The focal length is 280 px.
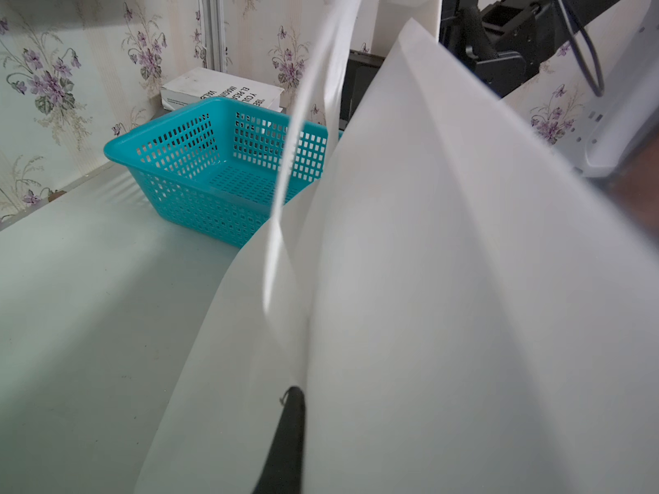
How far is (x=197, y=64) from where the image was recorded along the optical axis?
69.8 cm

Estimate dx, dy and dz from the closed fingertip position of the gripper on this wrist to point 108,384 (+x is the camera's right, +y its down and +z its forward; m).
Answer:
(-0.198, 0.070, 0.148)

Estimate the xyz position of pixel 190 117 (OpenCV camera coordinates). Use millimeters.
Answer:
(-229, -200, 438)

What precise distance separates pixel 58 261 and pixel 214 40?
655 millimetres

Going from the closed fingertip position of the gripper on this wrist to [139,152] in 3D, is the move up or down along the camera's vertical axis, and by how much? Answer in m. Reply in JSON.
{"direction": "up", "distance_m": 0.170}

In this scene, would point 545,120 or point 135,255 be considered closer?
point 135,255

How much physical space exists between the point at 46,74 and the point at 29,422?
44.4cm

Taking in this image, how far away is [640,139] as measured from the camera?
37.0 centimetres

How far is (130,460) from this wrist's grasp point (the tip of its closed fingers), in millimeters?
222

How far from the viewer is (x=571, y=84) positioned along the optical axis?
651 mm

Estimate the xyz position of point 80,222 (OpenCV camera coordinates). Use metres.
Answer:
(-0.350, -0.032, 0.364)

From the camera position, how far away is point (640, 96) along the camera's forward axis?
0.344 metres

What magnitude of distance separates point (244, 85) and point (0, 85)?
402mm

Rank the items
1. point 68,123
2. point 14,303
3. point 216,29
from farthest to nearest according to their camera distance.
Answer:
point 216,29 > point 68,123 > point 14,303

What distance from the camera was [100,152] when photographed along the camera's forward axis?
19.12 inches

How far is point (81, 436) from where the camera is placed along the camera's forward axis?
0.215m

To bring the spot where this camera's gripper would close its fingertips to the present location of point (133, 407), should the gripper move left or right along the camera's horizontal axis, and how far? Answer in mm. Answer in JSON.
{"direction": "left", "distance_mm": 168}

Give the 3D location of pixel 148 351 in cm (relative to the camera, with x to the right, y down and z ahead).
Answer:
(-18.5, 10.0, 27.1)

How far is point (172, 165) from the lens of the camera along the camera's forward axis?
0.417 metres

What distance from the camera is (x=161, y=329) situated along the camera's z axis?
0.949 ft

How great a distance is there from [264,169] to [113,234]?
10.63 inches

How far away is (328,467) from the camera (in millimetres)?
63

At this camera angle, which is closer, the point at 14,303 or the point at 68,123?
the point at 14,303

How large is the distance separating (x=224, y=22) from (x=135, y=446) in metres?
0.854

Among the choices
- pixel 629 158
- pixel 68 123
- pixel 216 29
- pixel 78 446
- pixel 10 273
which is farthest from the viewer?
pixel 216 29

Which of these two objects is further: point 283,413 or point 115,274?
point 115,274

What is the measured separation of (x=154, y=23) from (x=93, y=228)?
44.8cm
